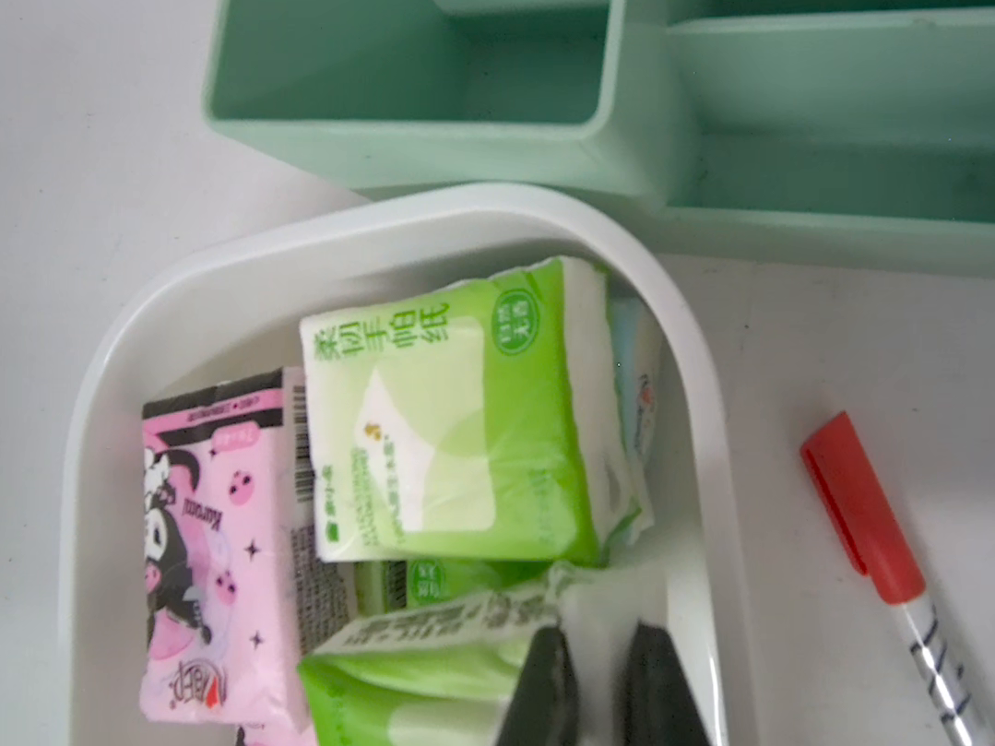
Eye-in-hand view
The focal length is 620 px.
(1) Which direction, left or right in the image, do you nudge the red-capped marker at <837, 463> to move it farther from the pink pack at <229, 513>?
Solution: right
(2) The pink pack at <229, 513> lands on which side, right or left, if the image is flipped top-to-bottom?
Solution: left
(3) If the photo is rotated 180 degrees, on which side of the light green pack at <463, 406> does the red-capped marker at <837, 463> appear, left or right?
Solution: left
